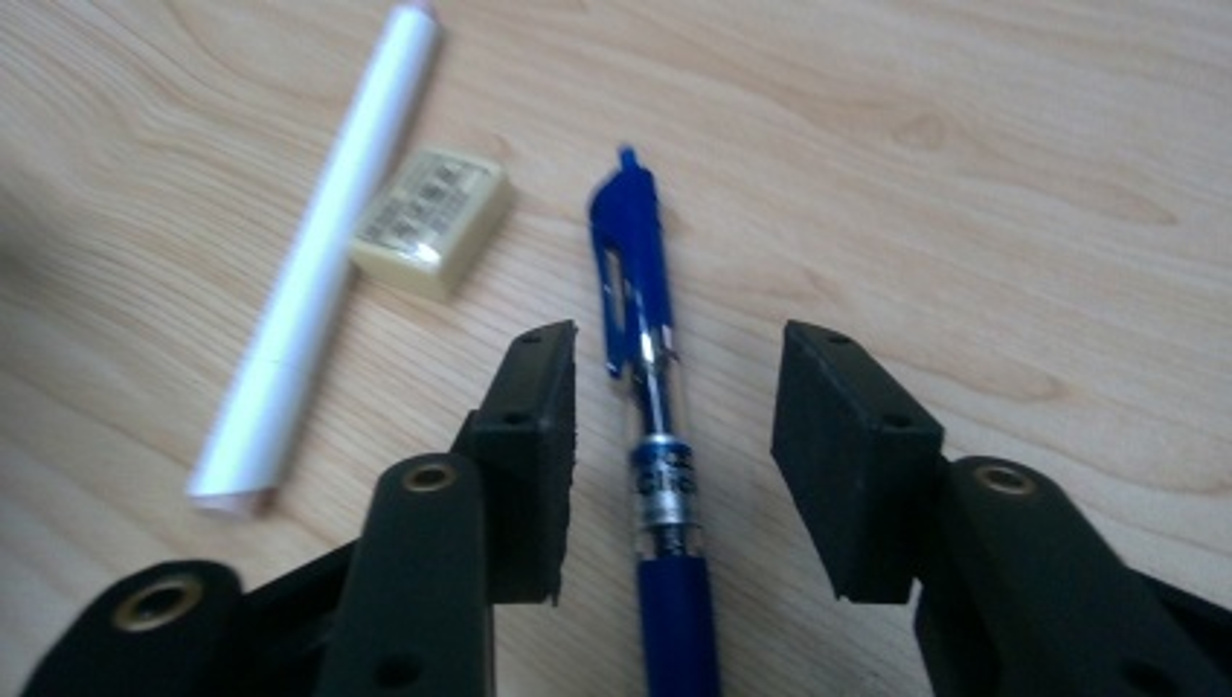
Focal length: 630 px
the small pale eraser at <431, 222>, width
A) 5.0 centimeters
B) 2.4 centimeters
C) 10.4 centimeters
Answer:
B) 2.4 centimeters
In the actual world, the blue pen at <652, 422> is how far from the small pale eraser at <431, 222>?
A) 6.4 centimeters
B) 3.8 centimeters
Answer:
A) 6.4 centimeters
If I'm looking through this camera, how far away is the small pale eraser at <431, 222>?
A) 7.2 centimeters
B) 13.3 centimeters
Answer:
B) 13.3 centimeters
